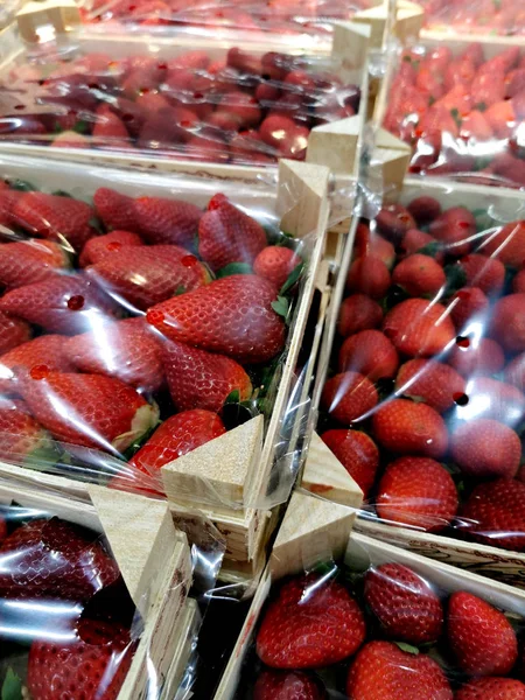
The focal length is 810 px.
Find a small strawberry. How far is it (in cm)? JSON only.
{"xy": [225, 319], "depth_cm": 31.2}
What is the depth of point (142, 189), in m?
0.397
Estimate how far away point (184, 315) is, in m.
0.310
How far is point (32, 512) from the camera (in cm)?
28.6
